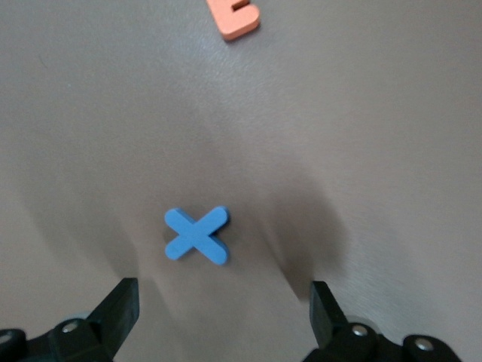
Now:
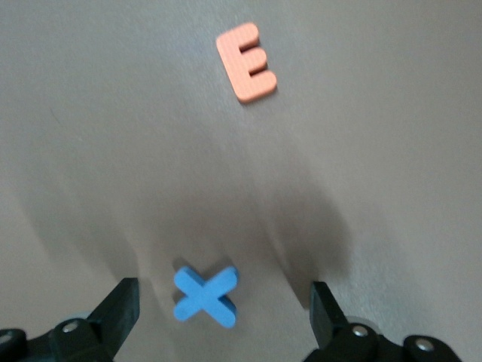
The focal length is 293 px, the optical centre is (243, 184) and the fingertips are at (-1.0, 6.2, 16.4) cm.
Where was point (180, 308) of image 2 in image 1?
[171, 247]
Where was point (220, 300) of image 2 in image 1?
[210, 237]
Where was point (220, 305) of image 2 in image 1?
[211, 242]
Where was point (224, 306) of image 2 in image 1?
[215, 243]
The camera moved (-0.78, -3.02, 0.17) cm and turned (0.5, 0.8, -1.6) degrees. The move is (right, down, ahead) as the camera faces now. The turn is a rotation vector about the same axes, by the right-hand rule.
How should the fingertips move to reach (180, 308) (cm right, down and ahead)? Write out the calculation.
In image 1: (171, 247)
Lens distortion: small
With the camera's turn undone = (171, 247) rotated by (-0.5, -0.8, 1.6) degrees = (165, 248)
Shift in y = 248 - 308 = -60 px
Pixels from centre = 248 - 184 = 64 px
Depth = (focal length × move down - pixels from centre × move ahead) / shift = (293 × (-3.02) - 64 × 0.17) / (-60) = (-884.86 - 10.88) / (-60) = -895.74 / (-60) = 14.9 cm
Right of the camera = (x - centre x) × depth / focal length = (180 - 243) × 14.9 / 293 = -3.2 cm
Down from the camera = (y - centre y) × depth / focal length = (308 - 184) × 14.9 / 293 = 6.3 cm
Offset = (right, down, depth) - fingertips = (-3.2, 6.3, 14.9) - (-1.0, 6.2, 16.4) = (-2.2, 0.1, -1.5) cm
If I closed now, would that point be between the fingertips? maybe
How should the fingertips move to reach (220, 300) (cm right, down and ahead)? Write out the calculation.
In image 1: (210, 237)
Lens distortion: small
With the camera's turn undone = (210, 237) rotated by (-0.5, -0.8, 1.6) degrees = (204, 239)
Shift in y = 239 - 300 = -61 px
Pixels from centre = 239 - 184 = 55 px
Depth = (focal length × move down - pixels from centre × move ahead) / shift = (293 × (-3.02) - 55 × 0.17) / (-61) = (-884.86 - 9.35) / (-61) = -894.21 / (-61) = 14.7 cm
Right of the camera = (x - centre x) × depth / focal length = (220 - 243) × 14.7 / 293 = -1.2 cm
Down from the camera = (y - centre y) × depth / focal length = (300 - 184) × 14.7 / 293 = 5.8 cm
Offset = (right, down, depth) - fingertips = (-1.2, 5.8, 14.7) - (-1.0, 6.2, 16.4) = (-0.2, -0.4, -1.7) cm
If I closed now, would that point be between the fingertips? yes
